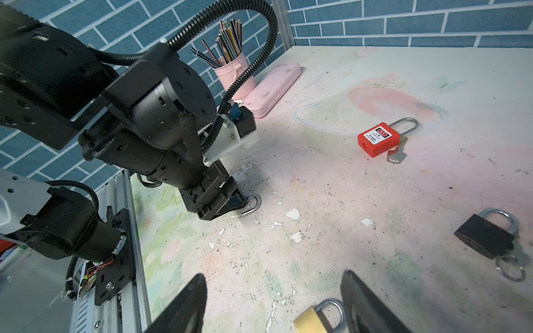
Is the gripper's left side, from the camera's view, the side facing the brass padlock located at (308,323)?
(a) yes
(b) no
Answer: b
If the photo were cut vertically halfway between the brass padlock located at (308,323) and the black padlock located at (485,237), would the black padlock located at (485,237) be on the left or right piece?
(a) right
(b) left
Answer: a
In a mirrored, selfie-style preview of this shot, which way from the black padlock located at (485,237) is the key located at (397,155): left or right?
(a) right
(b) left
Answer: a
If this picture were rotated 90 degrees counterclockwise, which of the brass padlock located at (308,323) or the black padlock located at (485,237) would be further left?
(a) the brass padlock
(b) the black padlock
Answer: b
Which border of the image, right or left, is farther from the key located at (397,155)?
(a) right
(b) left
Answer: b
